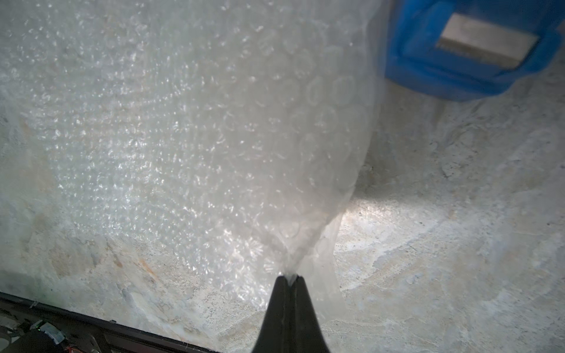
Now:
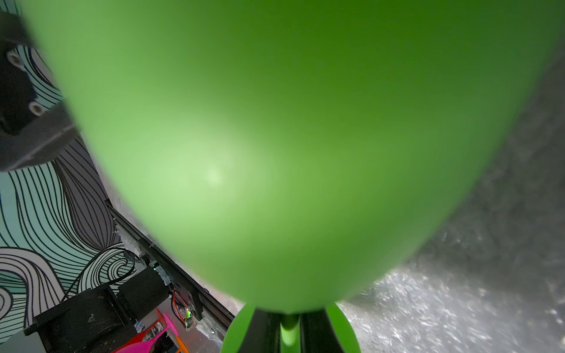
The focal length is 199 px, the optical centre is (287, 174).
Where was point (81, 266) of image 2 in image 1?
out of view
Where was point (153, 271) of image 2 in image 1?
[36, 335]
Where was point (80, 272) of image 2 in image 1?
out of view
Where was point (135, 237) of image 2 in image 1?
[2, 305]
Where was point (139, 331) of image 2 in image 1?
out of view
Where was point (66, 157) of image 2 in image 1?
out of view
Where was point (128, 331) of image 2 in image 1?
out of view
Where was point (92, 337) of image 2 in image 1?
out of view
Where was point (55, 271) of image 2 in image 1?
out of view
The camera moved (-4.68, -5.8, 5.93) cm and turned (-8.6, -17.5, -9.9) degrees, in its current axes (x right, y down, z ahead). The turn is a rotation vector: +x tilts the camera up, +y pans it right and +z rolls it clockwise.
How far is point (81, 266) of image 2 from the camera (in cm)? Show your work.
Match in image 1: out of view, so can't triangulate
Depth by eye ~ 50.8 cm
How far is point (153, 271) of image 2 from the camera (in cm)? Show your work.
Match in image 1: (36, 335)
Lens distortion: small, but non-square pixels can throw off triangulation
Depth by eye ~ 34.3 cm
